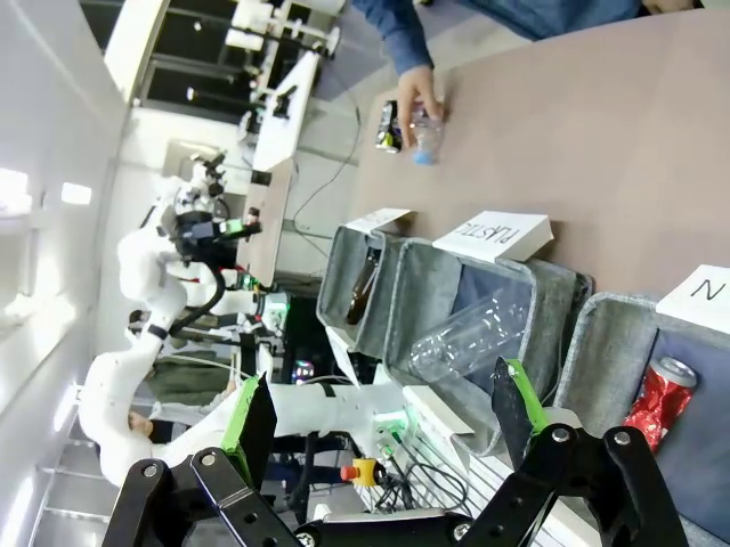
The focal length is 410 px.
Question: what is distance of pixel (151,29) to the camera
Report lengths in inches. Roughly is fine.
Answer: around 170 inches

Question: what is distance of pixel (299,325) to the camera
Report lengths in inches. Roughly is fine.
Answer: around 83 inches

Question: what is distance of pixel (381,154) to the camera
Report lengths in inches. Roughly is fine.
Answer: around 38 inches

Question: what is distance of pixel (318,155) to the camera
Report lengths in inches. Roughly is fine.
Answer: around 126 inches

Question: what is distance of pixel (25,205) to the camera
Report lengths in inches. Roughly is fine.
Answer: around 90 inches

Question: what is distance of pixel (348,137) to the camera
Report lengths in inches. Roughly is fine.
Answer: around 131 inches

